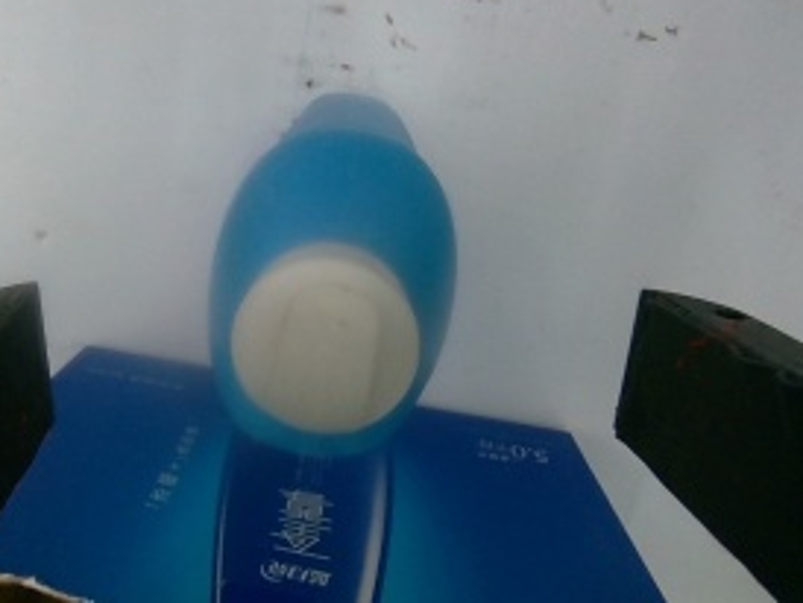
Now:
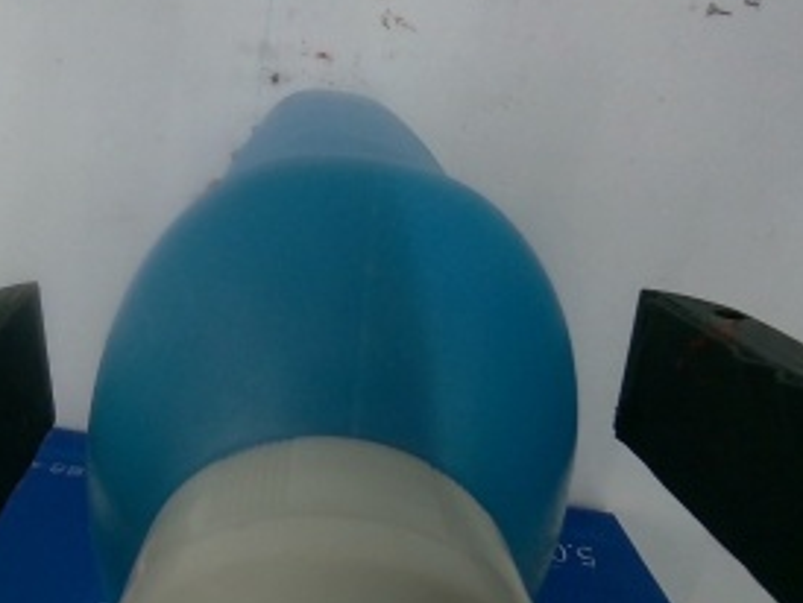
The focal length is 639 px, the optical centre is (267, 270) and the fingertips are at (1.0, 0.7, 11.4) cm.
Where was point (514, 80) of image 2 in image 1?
[491, 88]
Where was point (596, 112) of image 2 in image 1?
[554, 113]
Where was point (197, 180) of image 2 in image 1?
[249, 160]
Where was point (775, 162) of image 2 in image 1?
[694, 153]
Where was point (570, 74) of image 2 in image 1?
[533, 84]
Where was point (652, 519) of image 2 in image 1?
[603, 443]
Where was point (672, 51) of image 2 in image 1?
[612, 67]
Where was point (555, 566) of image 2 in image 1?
[514, 460]
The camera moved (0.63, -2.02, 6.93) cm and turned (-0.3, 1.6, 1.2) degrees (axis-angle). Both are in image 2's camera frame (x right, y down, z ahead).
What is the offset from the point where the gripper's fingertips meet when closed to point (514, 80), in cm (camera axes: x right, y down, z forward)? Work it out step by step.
Same point in image 1: (491, 88)
Lens distortion: small
Without the rotation = (491, 88) rotated by (0.3, -1.6, -1.2) degrees = (468, 82)
Shift in x = 468 - 514 = -46 px
Pixels from centre = 468 - 267 = 201 px
Depth = (focal length × move right - pixels from centre × move ahead) / shift = (639 × 0.63 - 201 × 6.93) / (-46) = (402.57 - 1392.93) / (-46) = -990.36 / (-46) = 21.5 cm
Right of the camera = (x - centre x) × depth / focal length = (514 - 267) × 21.5 / 639 = 8.3 cm
Down from the camera = (y - centre y) × depth / focal length = (80 - 270) × 21.5 / 639 = -6.4 cm
Offset = (right, down, depth) - fingertips = (8.3, -6.4, 21.5) - (1.0, 0.7, 11.4) = (7.3, -7.1, 10.1) cm
Between the fingers? no
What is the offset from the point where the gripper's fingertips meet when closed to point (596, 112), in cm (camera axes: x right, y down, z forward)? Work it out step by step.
Same point in image 1: (554, 113)
Lens distortion: small
Without the rotation = (554, 113) rotated by (0.3, -1.6, -1.2) degrees = (530, 106)
Shift in x = 530 - 596 = -66 px
Pixels from centre = 530 - 267 = 263 px
Depth = (focal length × move right - pixels from centre × move ahead) / shift = (639 × 0.63 - 263 × 6.93) / (-66) = (402.57 - 1822.59) / (-66) = -1420.02 / (-66) = 21.5 cm
Right of the camera ≈ 11.2 cm
Down from the camera ≈ -5.4 cm
Offset = (right, down, depth) - fingertips = (11.2, -5.4, 21.5) - (1.0, 0.7, 11.4) = (10.2, -6.1, 10.1) cm
Between the fingers? no
